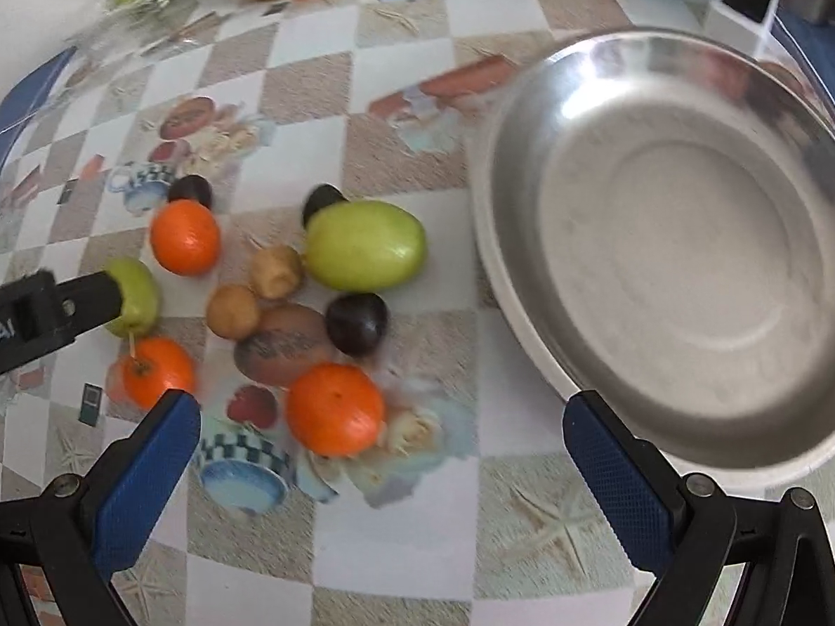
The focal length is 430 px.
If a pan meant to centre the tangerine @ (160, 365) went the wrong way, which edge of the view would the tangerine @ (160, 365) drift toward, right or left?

left

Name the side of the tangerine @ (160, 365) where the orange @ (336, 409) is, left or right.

right

